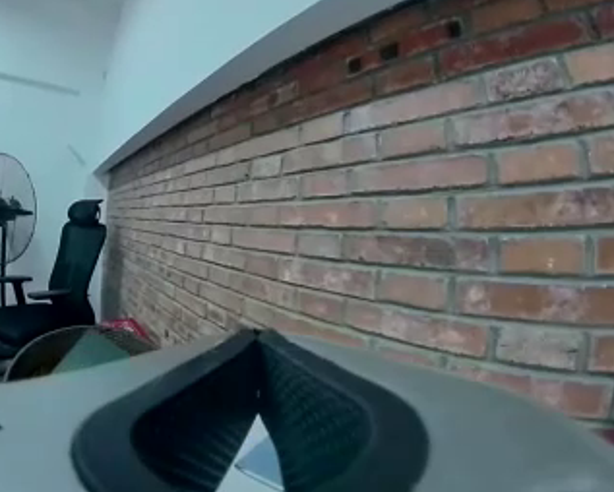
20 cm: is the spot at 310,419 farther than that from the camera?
Nope.
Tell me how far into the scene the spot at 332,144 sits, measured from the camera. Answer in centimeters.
~54.9 cm.
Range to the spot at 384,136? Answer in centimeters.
~47.6 cm.
